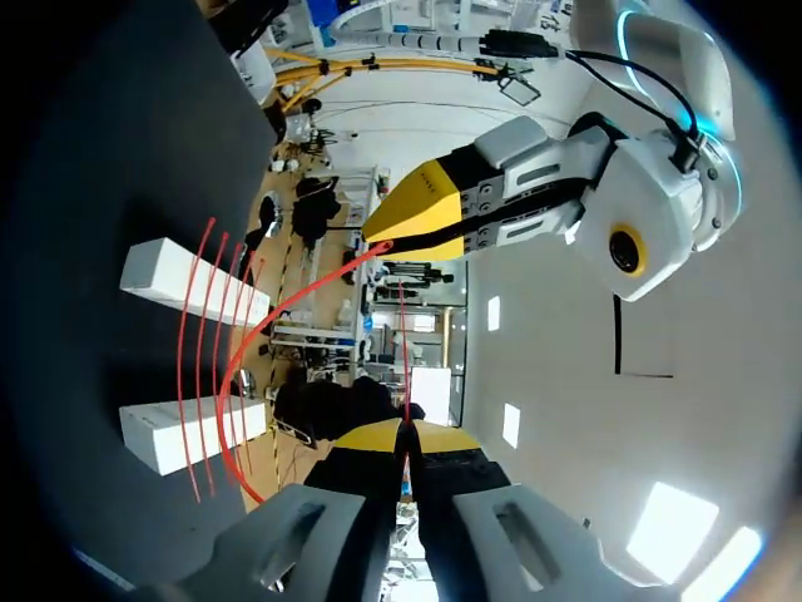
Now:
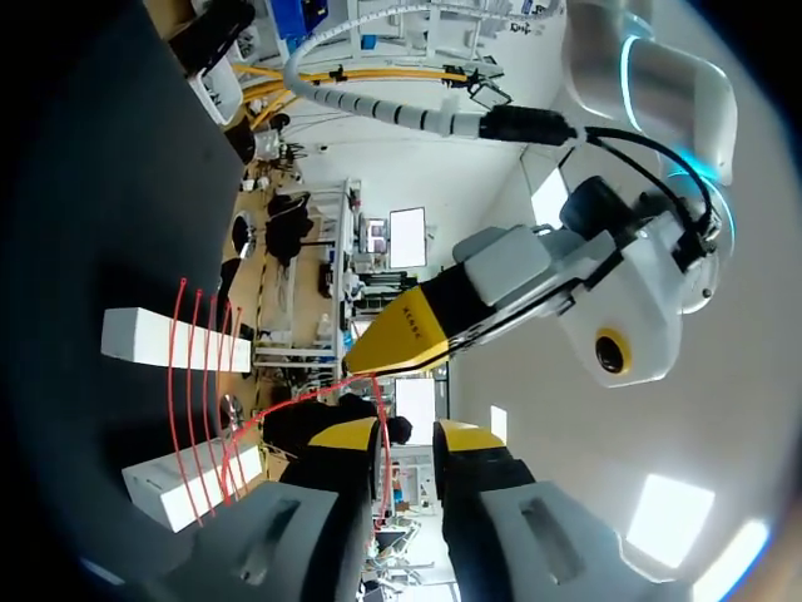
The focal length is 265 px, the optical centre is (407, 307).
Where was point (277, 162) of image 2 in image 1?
[307, 146]
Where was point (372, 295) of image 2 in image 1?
[395, 284]
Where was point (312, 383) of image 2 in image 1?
[329, 366]
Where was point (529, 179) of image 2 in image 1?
hidden
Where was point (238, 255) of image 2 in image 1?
[264, 230]
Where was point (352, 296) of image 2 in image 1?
[375, 281]
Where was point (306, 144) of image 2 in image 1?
[336, 131]
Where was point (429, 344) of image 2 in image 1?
[442, 195]
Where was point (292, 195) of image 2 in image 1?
[321, 178]
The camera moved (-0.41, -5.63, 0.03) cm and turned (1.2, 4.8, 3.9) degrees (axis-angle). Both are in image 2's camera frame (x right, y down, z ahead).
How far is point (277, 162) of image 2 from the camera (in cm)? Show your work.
Same point in image 1: (307, 146)
Lens distortion: too large to triangulate
Depth by eye: about 200.9 cm
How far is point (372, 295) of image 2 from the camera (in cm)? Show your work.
Same point in image 1: (395, 284)
Lens distortion: small
Corrected for the turn = (395, 284) rotated by (-1.2, -4.8, -3.9) degrees = (371, 291)
Shift in y = 291 - 295 = -4 px, too small to triangulate
Depth by eye: about 449.2 cm
